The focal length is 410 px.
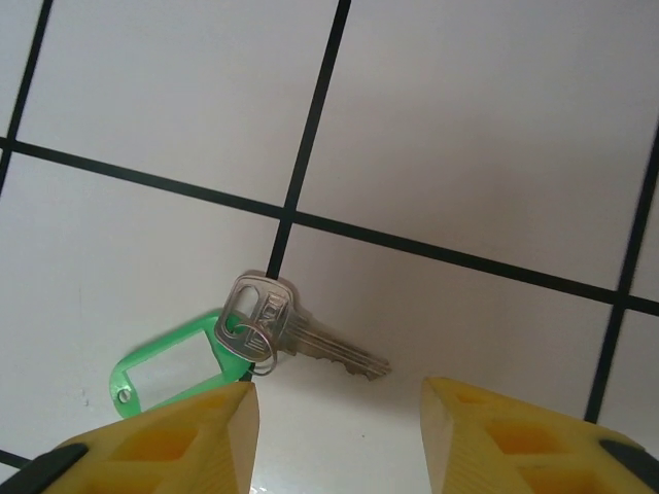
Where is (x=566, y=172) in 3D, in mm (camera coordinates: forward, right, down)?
(117, 69, -23)

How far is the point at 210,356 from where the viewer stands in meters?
0.126

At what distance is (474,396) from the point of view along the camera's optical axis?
0.079 meters

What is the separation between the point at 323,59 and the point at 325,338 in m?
0.086

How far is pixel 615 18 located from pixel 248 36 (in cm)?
11.0

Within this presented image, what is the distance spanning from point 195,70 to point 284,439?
4.72 inches

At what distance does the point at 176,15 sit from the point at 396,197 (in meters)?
0.093

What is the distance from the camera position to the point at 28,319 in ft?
0.438

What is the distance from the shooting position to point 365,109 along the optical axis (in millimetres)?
124

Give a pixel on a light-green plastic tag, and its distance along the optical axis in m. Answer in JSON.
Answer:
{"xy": [170, 365], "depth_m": 0.127}

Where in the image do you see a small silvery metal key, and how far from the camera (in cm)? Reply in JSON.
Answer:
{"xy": [299, 331], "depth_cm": 12.3}

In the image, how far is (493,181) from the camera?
119 millimetres

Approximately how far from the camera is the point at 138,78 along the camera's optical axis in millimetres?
132

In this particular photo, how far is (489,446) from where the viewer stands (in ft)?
0.203

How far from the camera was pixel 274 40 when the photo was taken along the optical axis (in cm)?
12.8

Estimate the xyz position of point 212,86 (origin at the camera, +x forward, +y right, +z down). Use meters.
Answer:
(0.130, -0.037, -0.053)
